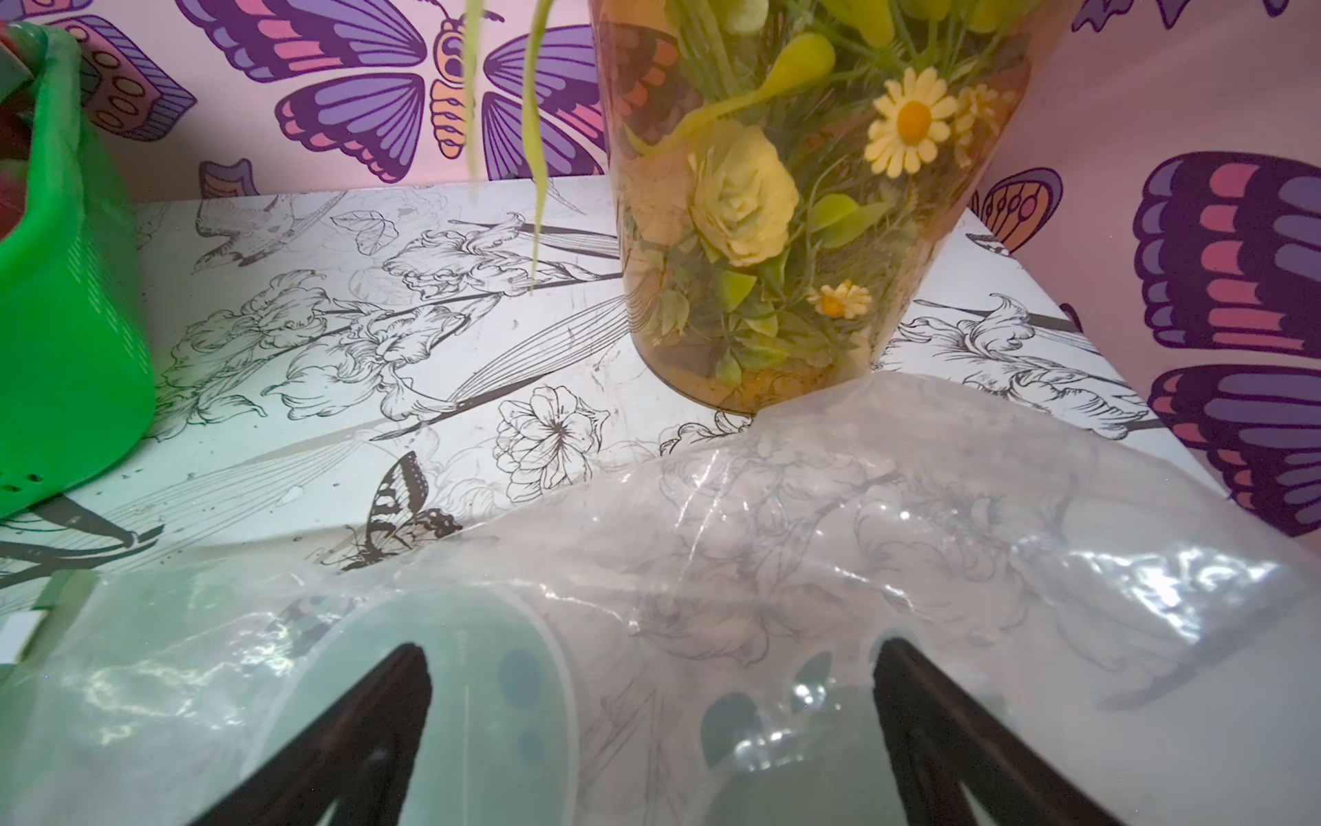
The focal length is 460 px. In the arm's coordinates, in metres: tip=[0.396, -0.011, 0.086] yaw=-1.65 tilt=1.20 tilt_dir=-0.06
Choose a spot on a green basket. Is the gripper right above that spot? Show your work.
Green basket: pixel (98, 391)
Spot straight below the gripper: (656, 738)
Error right in the image ≈ -0.238 m
Error up in the image ≈ 0.106 m
Image right, in the arm's axes = (cos(yaw), sin(yaw)) = (cos(-1.65), sin(-1.65)) = (-0.079, -0.997)
Image up, in the arm's axes = (-sin(yaw), cos(yaw)) = (0.997, -0.079)
Move = error right · image right + error up · image up = -0.238 · (-0.079, -0.997) + 0.106 · (0.997, -0.079) = (0.124, 0.229) m
New position = tip + move = (0.396, -0.011) + (0.124, 0.229) = (0.520, 0.218) m
Length of the move = √(0.124² + 0.229²) = 0.260 m
Lined up (within 0.02 m)? 0.260 ≥ 0.02, so no
